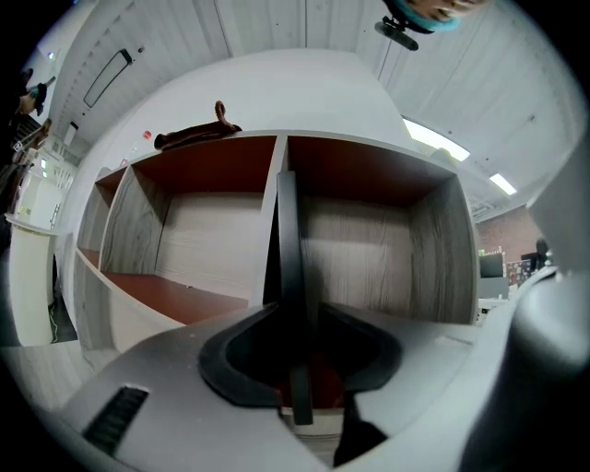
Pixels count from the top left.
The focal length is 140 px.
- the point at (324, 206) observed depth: 0.257 m.
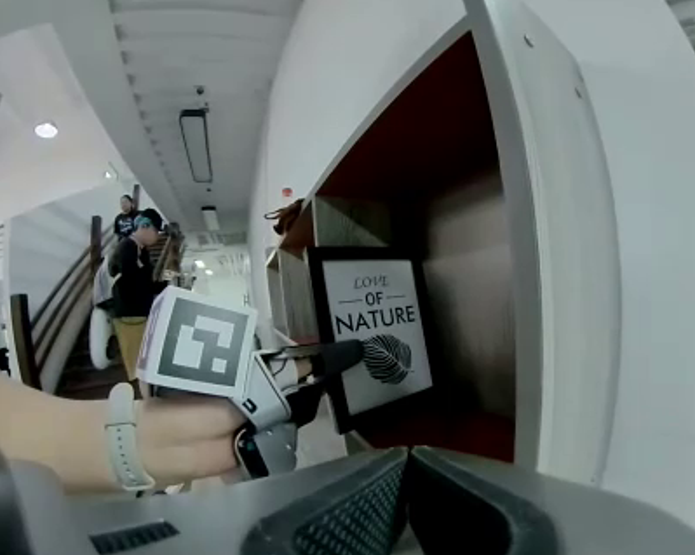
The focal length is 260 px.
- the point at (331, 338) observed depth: 0.278 m.
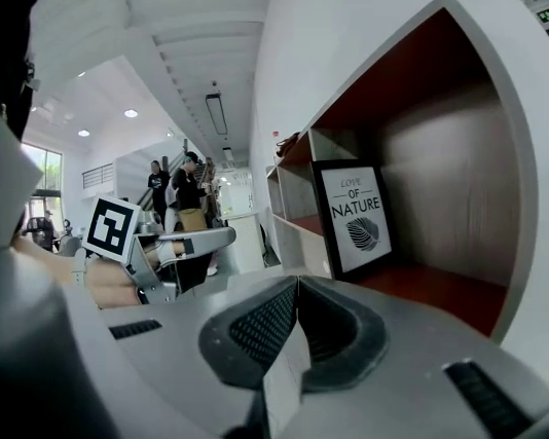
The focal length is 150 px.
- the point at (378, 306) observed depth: 0.063 m.
